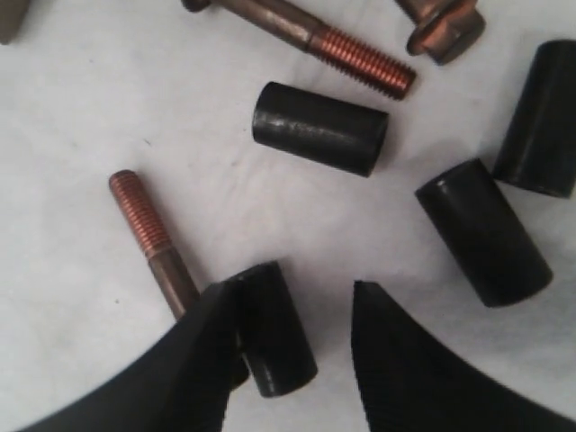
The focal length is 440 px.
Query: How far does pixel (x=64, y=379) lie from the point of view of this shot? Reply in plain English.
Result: Close to 148 mm.
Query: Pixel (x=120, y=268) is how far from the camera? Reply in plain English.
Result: It's roughly 141 mm from the lens.
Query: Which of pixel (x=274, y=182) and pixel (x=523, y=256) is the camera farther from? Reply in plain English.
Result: Farther: pixel (x=274, y=182)
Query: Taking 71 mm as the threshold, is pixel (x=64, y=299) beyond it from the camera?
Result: yes
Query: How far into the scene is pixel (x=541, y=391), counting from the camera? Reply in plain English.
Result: Maybe 116 mm.
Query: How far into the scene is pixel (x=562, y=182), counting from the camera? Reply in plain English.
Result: Around 100 mm.
